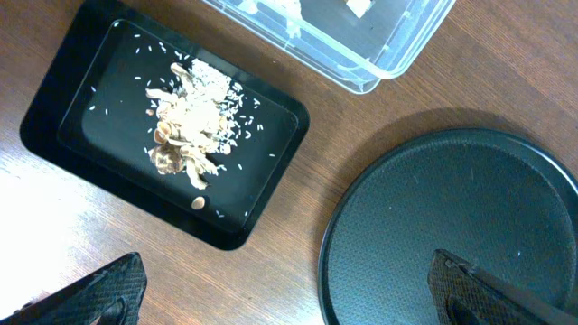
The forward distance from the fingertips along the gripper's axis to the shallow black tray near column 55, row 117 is 26.0 cm.
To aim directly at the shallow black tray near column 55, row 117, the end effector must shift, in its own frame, down.
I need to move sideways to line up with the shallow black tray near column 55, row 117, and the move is 27.7 cm to the left.
